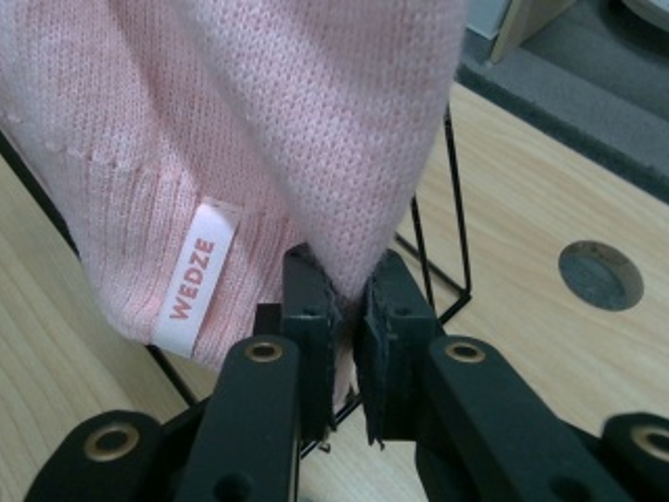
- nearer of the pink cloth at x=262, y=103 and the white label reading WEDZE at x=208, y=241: the pink cloth
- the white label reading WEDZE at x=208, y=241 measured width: 0.5 inches
